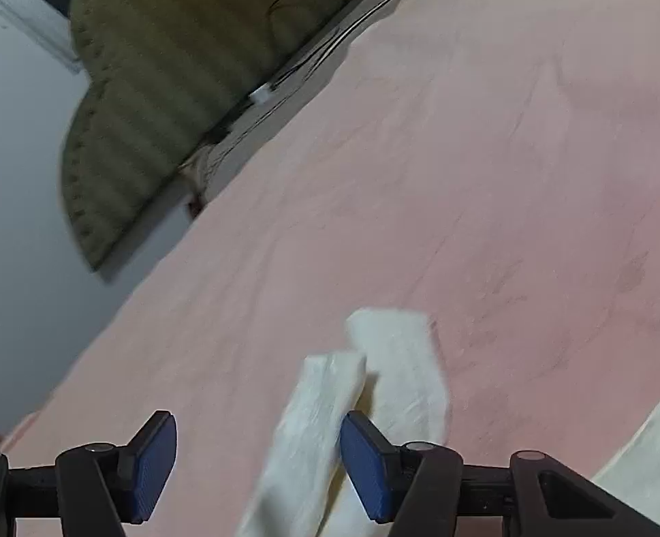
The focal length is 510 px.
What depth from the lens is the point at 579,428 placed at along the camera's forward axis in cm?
13.9

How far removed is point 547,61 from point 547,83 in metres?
0.03

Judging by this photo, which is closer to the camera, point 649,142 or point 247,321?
point 649,142

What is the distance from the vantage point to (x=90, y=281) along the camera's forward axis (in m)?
1.44

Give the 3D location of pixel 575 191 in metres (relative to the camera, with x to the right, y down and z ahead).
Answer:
(0.110, -0.035, 0.206)

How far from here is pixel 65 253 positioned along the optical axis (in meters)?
1.39

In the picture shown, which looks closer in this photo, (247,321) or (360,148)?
(247,321)

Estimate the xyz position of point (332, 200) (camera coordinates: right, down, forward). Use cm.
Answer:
(0.2, -5.0, 37.0)

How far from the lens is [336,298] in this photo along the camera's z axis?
0.922ft

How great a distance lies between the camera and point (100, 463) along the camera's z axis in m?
0.08

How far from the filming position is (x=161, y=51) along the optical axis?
1251 millimetres

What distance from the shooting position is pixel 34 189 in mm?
1305

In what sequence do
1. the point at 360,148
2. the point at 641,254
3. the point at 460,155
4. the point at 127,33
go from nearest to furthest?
the point at 641,254, the point at 460,155, the point at 360,148, the point at 127,33

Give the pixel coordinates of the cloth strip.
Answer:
(312,448)

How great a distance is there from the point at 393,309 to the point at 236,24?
1282 mm

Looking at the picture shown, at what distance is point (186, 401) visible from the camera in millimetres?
317

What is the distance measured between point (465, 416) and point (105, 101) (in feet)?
4.49

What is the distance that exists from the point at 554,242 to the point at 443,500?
0.493 feet
